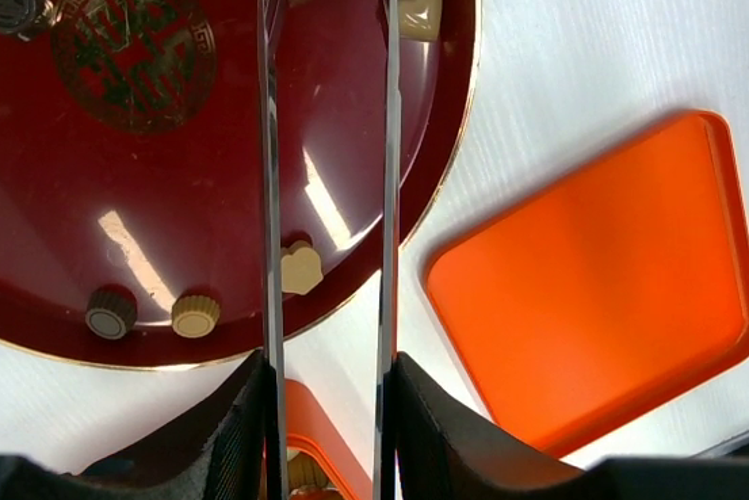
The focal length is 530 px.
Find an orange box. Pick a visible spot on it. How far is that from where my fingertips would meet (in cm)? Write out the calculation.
Where the fingertips would meet: at (329, 361), depth: about 14.9 cm
Orange box: at (597, 300), depth: about 33.0 cm
Forward = object depth - fingertip depth = 33.0 - 14.9 = 18.1 cm
Right of the fingertips: about 16.4 cm
Down from the fingertips: about -1.5 cm
Straight-line distance = sqrt(forward^2 + right^2 + down^2) = sqrt(18.1^2 + 16.4^2 + (-1.5)^2) = 24.5 cm
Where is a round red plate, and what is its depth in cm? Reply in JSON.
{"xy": [64, 178], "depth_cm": 25.2}
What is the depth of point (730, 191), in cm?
30.8
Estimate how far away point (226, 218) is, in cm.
27.2
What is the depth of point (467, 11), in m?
0.230
